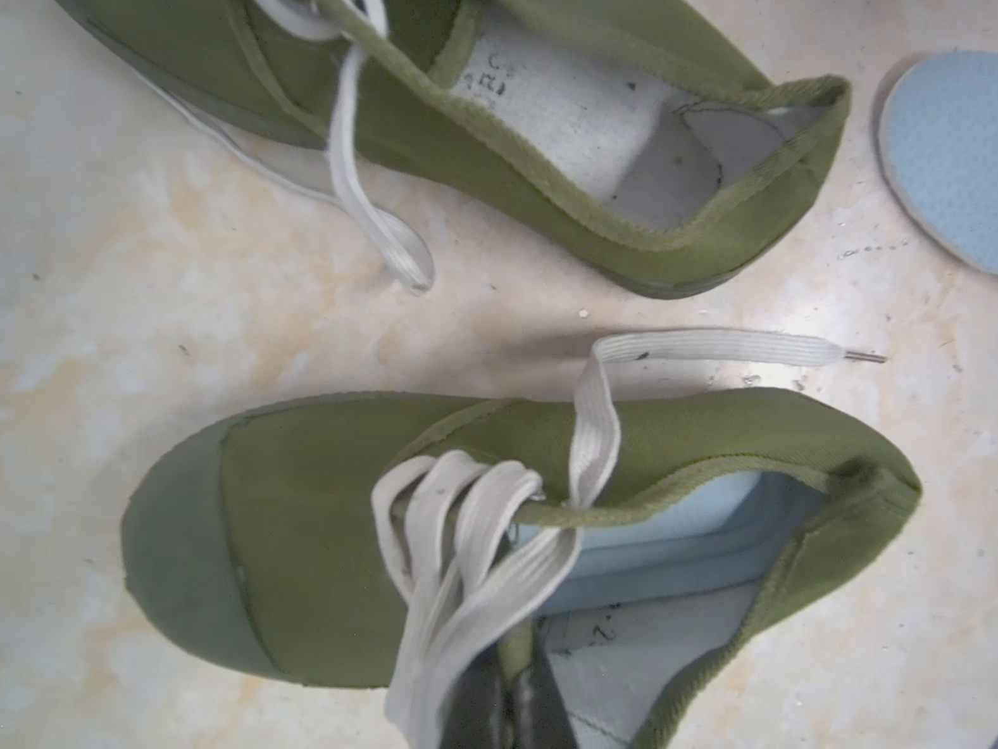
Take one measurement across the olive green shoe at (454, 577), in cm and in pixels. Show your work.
Actual span: about 24.5 cm
Endpoints: (168, 636), (919, 484)
Span in pixels = sqrt((919 - 168)^2 + (636 - 484)^2) = 766 px
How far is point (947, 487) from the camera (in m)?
0.200
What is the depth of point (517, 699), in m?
0.069
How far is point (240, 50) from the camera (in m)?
0.115
